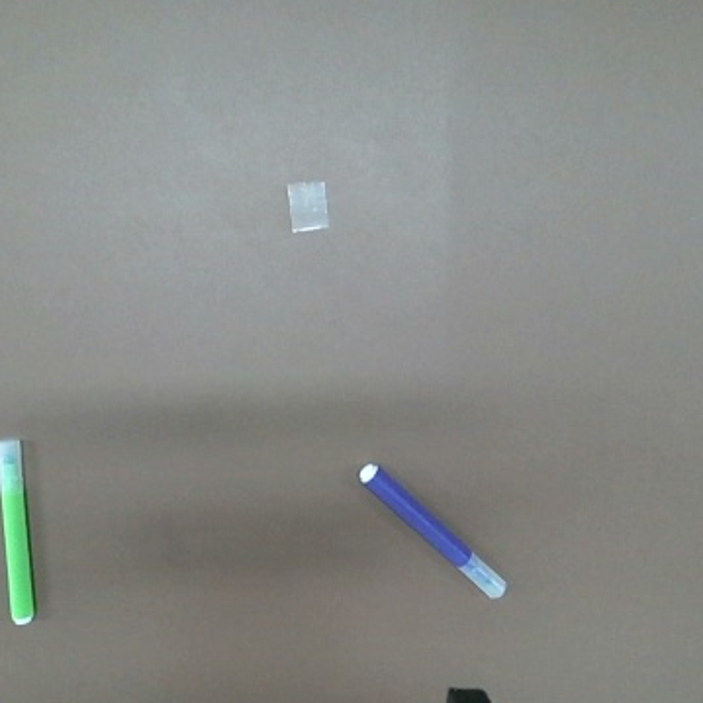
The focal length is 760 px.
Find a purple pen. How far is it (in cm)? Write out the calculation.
Position in the image: (429, 531)
Endpoints: (362, 467), (504, 593)
Span in pixels = √((504 − 362)² + (593 − 467)²) = 190 px
True span ≈ 13.7 cm
Distance from the camera = focal length × true span / span in pixels = 760 × 13.7 / 190 = 54.8 cm
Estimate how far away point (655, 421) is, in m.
0.511
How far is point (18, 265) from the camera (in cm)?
49.5
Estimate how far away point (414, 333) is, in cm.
50.1
